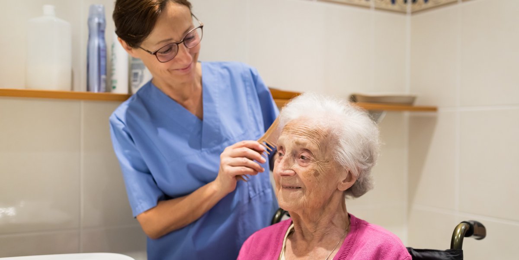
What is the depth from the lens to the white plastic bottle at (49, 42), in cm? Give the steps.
Opposite edges: (50, 4), (48, 90)
Real span across the view ≈ 30.6 cm
Apparent span = √((50 - 48)² + (90 - 4)²) = 86 px
Focal length ≈ 450 px
Depth = focal length · real span / apparent span = 450 · 30.6 / 86 = 160.1 cm
